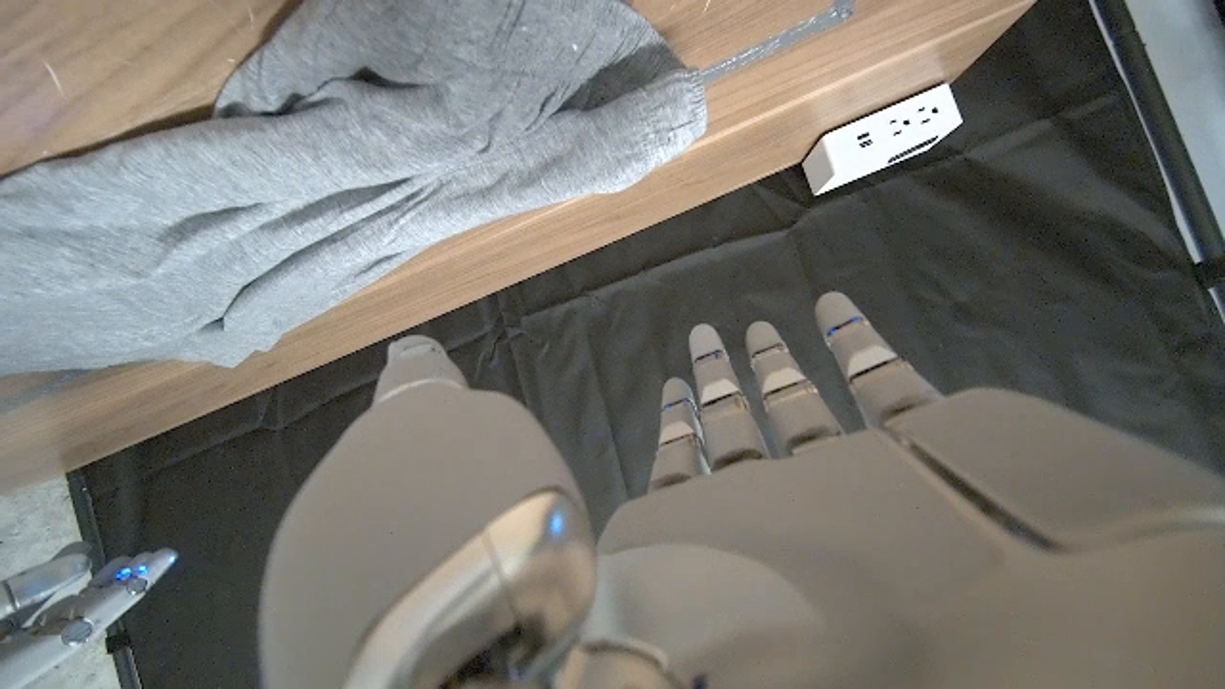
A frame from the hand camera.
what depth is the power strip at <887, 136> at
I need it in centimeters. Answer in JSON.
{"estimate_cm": 47.4}
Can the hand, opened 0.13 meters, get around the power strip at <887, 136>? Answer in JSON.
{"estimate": true}
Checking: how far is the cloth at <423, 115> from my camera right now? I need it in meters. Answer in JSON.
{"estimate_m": 0.177}
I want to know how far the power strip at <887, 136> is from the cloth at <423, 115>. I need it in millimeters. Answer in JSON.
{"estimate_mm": 505}
